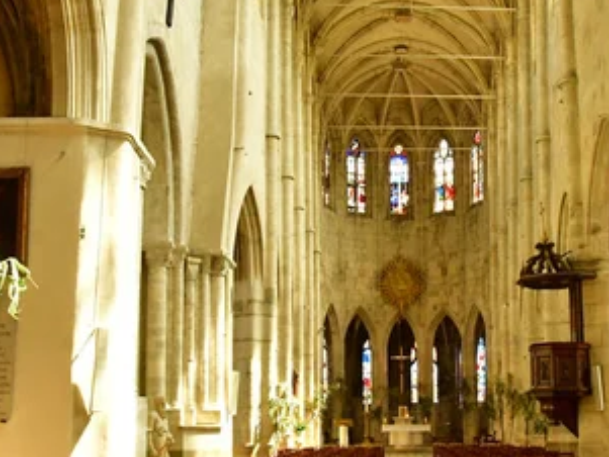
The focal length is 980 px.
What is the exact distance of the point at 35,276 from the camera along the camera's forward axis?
454 inches

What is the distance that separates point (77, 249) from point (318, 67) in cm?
3358

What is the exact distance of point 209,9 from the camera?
72.5ft

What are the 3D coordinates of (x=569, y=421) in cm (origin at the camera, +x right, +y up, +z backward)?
(604, -441, -2170)

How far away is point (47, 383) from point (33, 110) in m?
3.81

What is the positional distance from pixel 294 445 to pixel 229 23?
1586 cm

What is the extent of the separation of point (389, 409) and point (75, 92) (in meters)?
37.1

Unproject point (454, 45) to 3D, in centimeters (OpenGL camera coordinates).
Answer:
(662, 808, -4299)

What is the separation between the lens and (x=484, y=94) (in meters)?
42.9

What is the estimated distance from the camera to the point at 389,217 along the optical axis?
50429 millimetres

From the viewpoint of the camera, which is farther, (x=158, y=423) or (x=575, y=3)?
(x=575, y=3)

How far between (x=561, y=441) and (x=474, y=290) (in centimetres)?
2160

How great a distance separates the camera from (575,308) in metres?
21.5

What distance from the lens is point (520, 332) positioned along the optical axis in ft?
109

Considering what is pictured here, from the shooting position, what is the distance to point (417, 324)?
159 ft

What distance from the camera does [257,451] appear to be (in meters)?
27.5

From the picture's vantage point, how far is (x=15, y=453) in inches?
433

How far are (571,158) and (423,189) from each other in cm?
2786

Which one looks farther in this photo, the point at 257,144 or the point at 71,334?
the point at 257,144

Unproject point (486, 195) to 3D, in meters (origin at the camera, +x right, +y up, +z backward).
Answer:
(8.29, 1.53, -43.99)

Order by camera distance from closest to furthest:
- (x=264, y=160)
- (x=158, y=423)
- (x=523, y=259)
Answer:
(x=158, y=423), (x=264, y=160), (x=523, y=259)

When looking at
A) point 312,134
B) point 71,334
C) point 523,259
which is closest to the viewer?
point 71,334

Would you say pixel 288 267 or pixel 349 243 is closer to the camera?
pixel 288 267
